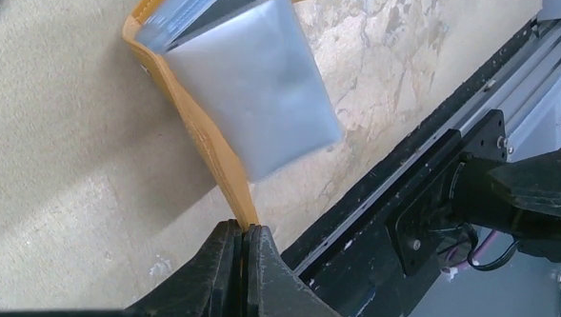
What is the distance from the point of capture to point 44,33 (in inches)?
6.58

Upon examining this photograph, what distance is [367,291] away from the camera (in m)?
0.344

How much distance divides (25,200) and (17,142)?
0.026 metres

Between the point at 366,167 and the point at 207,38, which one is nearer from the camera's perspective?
the point at 207,38

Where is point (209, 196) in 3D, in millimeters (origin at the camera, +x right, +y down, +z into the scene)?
(-41, 22, 234)

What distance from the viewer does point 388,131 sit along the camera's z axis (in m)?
0.335

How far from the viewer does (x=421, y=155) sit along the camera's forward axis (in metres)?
0.377

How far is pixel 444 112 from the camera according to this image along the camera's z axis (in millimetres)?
390

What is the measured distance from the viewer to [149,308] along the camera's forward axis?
0.236 ft

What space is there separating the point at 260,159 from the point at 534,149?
0.484 m

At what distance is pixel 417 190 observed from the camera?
0.364 metres

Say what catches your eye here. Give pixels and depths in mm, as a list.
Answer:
- credit cards [257,94]: 171 mm

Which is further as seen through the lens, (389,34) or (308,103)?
(389,34)

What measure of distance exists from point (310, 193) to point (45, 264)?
168mm

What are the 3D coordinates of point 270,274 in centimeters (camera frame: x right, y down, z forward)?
(-0.2, 2.7, 9.3)

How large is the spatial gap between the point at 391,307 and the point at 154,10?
0.319m

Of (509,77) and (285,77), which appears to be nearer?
(285,77)

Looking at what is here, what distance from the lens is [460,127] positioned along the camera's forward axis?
408mm
